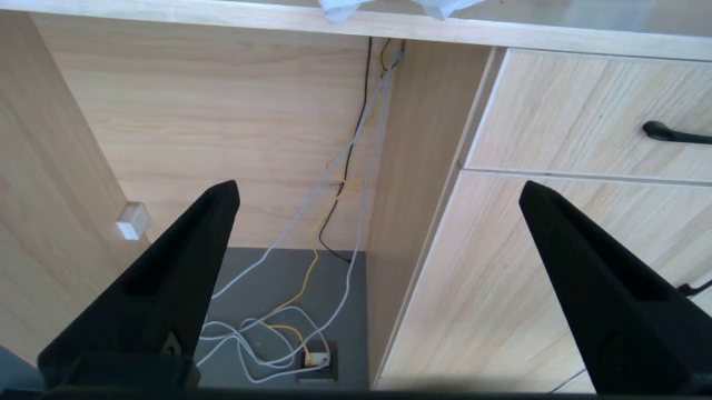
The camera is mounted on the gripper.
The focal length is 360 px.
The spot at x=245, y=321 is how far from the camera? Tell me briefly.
The depth of the spot at x=245, y=321 is 112.2 cm.
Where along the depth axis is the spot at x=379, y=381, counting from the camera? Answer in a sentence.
The spot at x=379, y=381 appears at a camera distance of 86.7 cm.
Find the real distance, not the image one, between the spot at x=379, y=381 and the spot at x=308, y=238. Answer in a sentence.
A straight line from the spot at x=379, y=381 to the spot at x=308, y=238 would be 53.7 cm long.
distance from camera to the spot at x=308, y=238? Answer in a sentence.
The spot at x=308, y=238 appears at a camera distance of 125.3 cm.
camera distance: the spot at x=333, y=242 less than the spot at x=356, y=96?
No.
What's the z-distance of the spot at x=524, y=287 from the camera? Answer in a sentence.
The spot at x=524, y=287 lies at roughly 56.9 cm from the camera.
